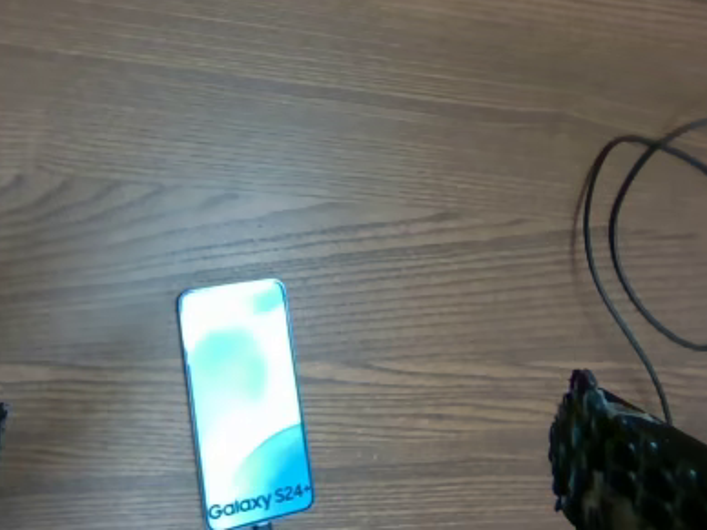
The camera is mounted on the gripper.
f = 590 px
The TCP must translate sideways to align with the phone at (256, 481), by 0.7 inches left.
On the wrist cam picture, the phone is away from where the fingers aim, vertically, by 10.6 inches down.
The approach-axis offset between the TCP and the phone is 7.9 inches.
